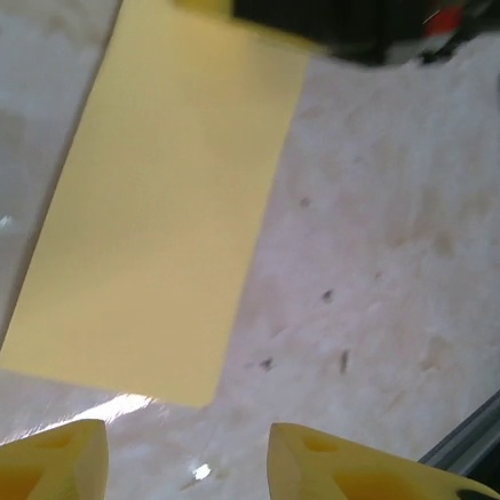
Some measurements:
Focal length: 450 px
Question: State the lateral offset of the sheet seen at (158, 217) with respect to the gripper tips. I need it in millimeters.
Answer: left 12 millimeters

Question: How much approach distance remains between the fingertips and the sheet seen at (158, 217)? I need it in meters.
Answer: about 0.102 meters

